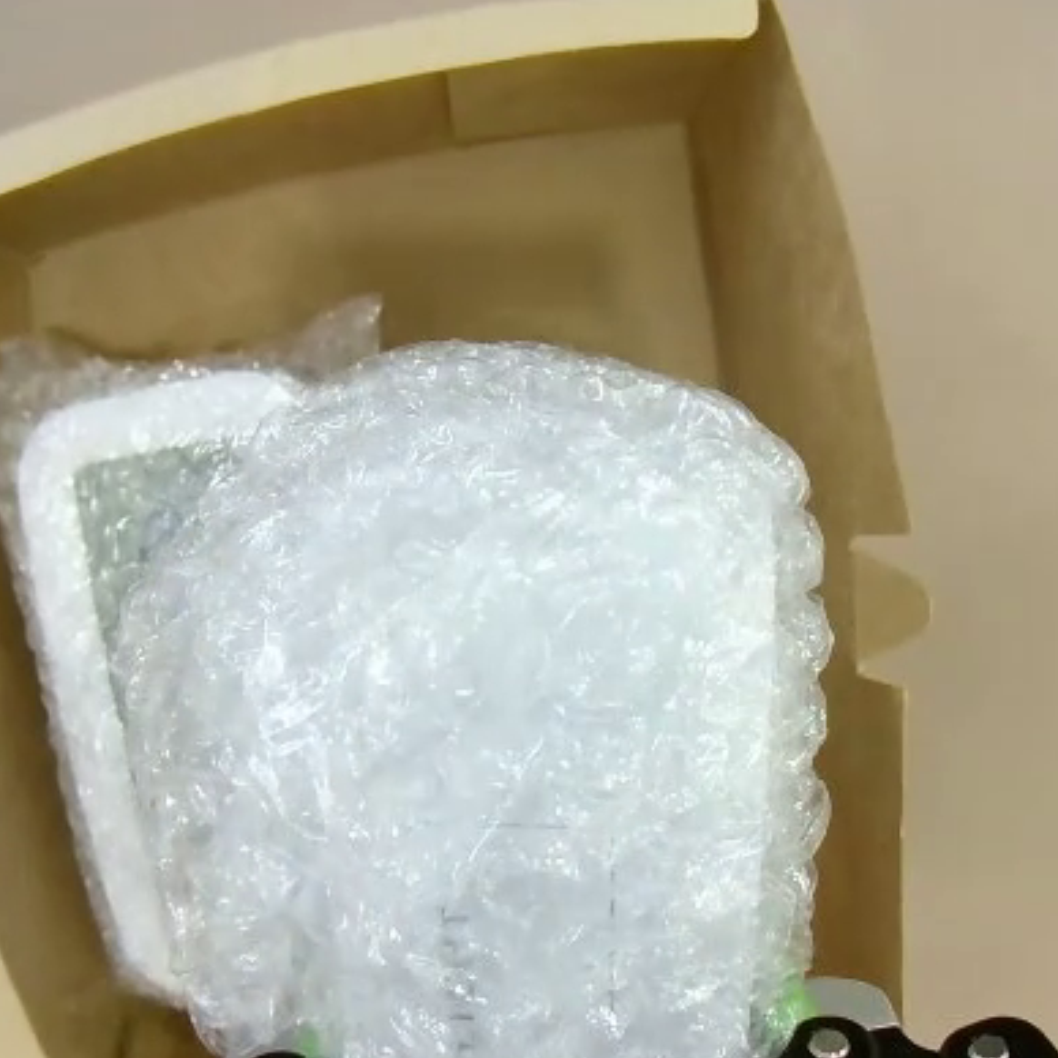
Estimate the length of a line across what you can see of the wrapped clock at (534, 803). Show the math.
Physical size: about 8.5 cm
Endpoints: (145, 803), (816, 803)
Size in pixels = 816 - 145 = 671 px
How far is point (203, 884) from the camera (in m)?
0.115
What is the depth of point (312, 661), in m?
0.114
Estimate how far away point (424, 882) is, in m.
0.109
